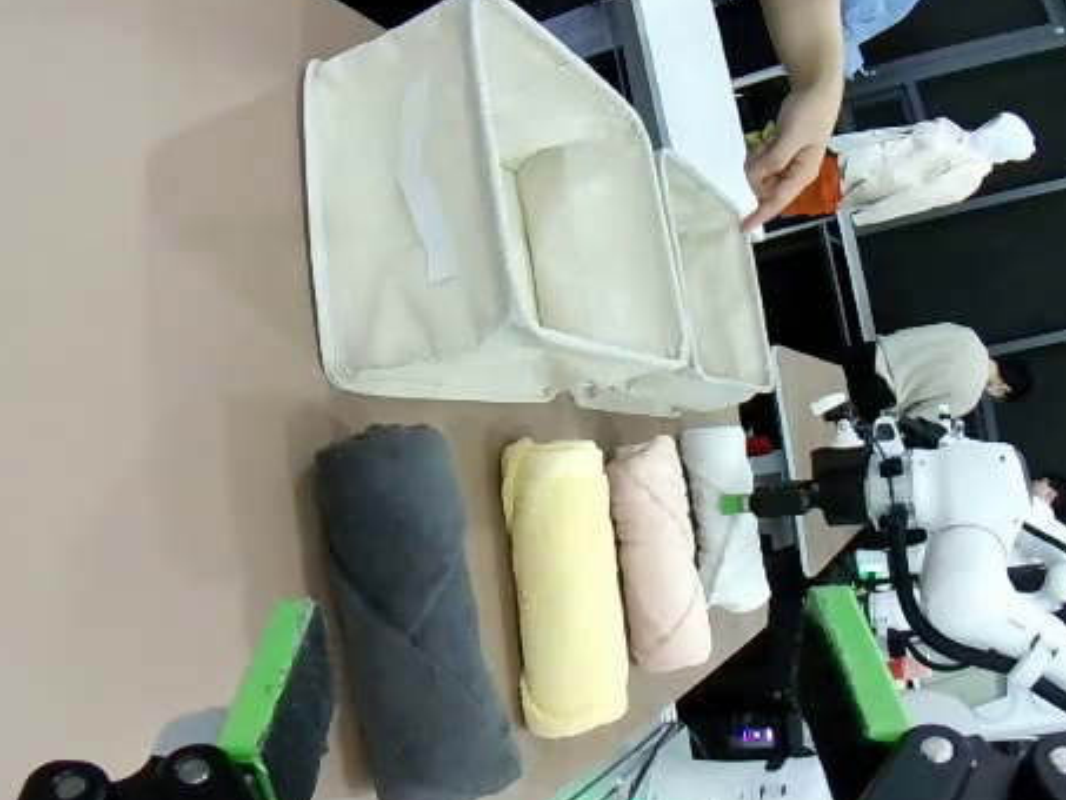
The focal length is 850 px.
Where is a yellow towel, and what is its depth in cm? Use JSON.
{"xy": [573, 688], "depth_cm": 56.6}
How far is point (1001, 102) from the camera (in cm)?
411.4
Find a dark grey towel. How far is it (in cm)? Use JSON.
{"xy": [438, 735], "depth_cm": 40.8}
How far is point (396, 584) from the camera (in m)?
0.421
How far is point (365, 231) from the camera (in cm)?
48.7
